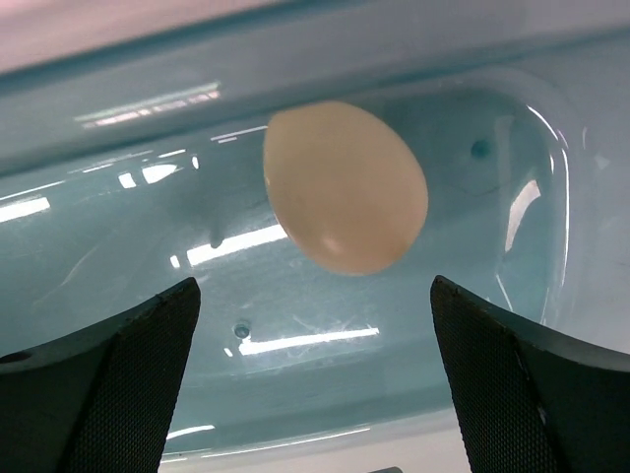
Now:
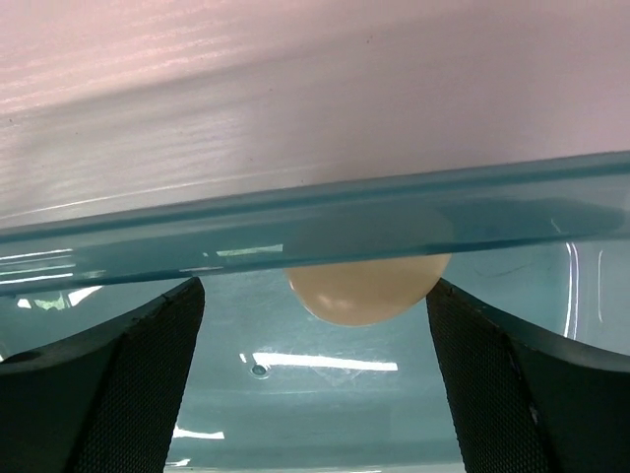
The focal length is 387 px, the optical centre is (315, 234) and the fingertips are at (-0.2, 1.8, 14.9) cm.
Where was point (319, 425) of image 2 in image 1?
[311, 385]
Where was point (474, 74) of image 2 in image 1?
out of view
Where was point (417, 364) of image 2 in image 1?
[409, 312]
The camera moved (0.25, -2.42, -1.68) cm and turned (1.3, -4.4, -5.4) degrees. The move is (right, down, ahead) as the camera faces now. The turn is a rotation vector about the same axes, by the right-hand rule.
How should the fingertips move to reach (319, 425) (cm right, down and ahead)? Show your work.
In image 1: (311, 385)
Lens distortion: small
Without the rotation = (311, 385) rotated by (-1.3, 4.4, 5.4) degrees = (326, 396)
Shift in y = 396 − 425 = -29 px
Pixels from centre = 396 − 234 = 162 px
Depth = (focal length × move down − pixels from centre × move ahead) / shift = (387 × (-2.42) − 162 × (-1.68)) / (-29) = (-936.54 − (-272.16)) / (-29) = -664.38 / (-29) = 22.9 cm
Right of the camera = (x − centre x) × depth / focal length = (319 − 315) × 22.9 / 387 = 0.2 cm
Down from the camera = (y − centre y) × depth / focal length = (425 − 234) × 22.9 / 387 = 11.3 cm
From the fingertips = (right, down, depth) − fingertips = (0.2, 11.3, 22.9) − (-0.2, 1.8, 14.9) = (0.4, 9.5, 8.0) cm
Between the fingers? no
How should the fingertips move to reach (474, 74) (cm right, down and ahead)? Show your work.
In image 1: out of view, so can't triangulate
Depth ≈ 13.2 cm
Right of the camera = (x − centre x) × depth / focal length = (474 − 315) × 13.2 / 387 = 5.4 cm
Down from the camera = (y − centre y) × depth / focal length = (74 − 234) × 13.2 / 387 = -5.5 cm
From the fingertips = (right, down, depth) − fingertips = (5.4, -5.5, 13.2) − (-0.2, 1.8, 14.9) = (5.6, -7.3, -1.7) cm
Between the fingers? no
